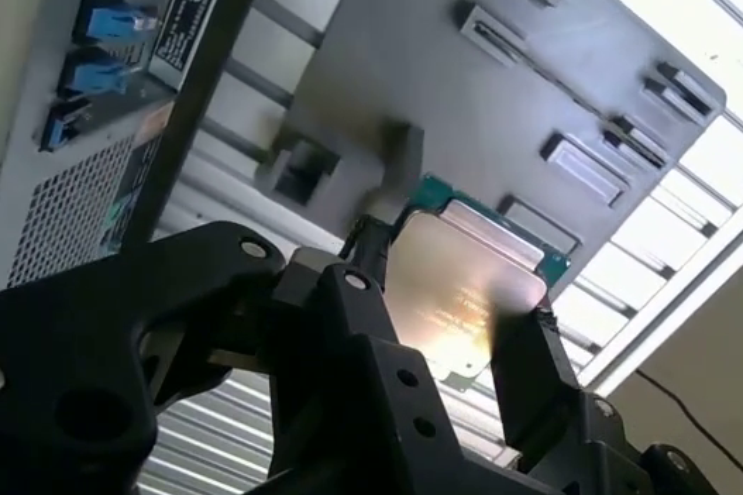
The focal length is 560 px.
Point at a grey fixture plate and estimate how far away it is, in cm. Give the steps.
Position in the image: (396, 59)
Edges: (305, 72), (684, 150)
Apparent size = √((684 − 305)² + (150 − 72)²) = 387 px
Physical size ≈ 23.4 cm
Depth = focal length × physical size / apparent size = 560 × 23.4 / 387 = 33.9 cm
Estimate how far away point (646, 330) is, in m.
0.426
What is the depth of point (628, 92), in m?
0.326
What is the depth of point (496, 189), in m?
0.358
